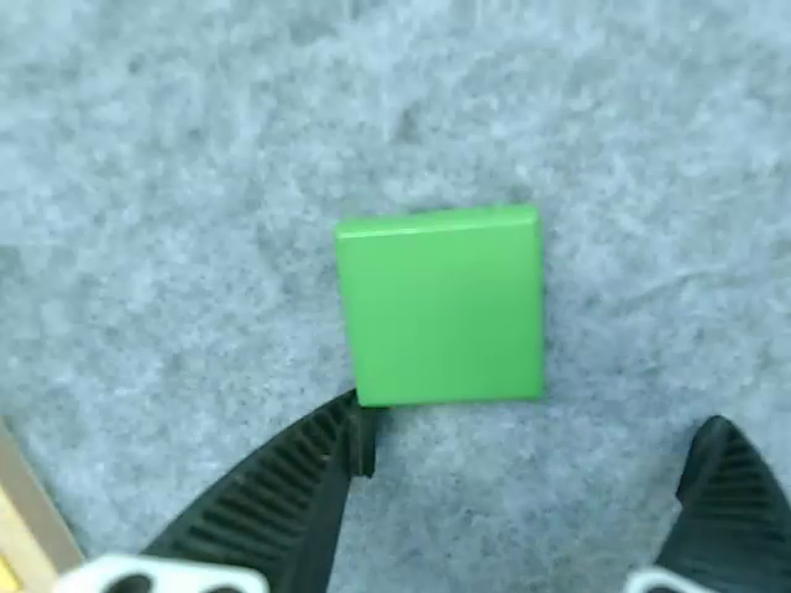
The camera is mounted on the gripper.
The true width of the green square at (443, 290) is 3.4cm.
